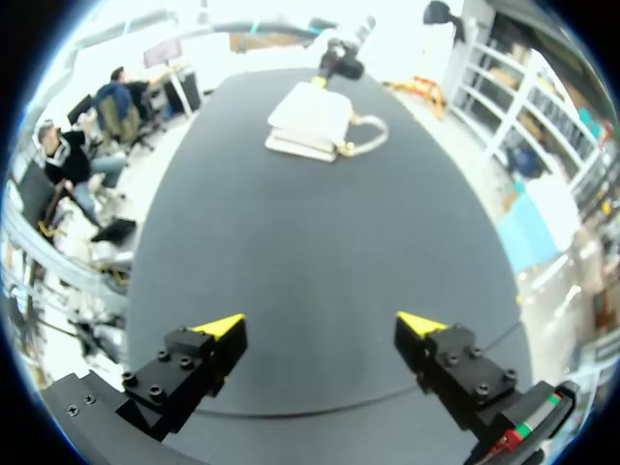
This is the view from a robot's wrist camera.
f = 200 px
Tell me how far it is between the point at column 342, row 201 and the point at column 200, row 105. Measure in centimeters. Roughly is fine. Answer in a sentence. Going straight from the point at column 342, row 201 to the point at column 200, row 105 covers 290 cm.
How distant is the point at column 404, row 216 from the bag at column 310, row 120 (centimeters)? Roughly is fine. Answer in a sentence. distance from the bag at column 310, row 120 to the point at column 404, row 216 is roughly 24 cm
Seen from the camera, which is farther off, the bag at column 310, row 120 or the point at column 434, row 88? Answer in a sentence. Of the bag at column 310, row 120 and the point at column 434, row 88, the camera is farther from the point at column 434, row 88.
Give me the depth of the point at column 404, row 216. Measure in centimeters. Roughly is fine. Answer in a sentence. The z-distance from the camera to the point at column 404, row 216 is 32 cm.
how far is the point at column 396, row 115 from the point at column 434, row 88 in real life
Measure in centimeters. Roughly is fine. Answer in a sentence. The Euclidean distance from the point at column 434, row 88 to the point at column 396, row 115 measures 307 cm.
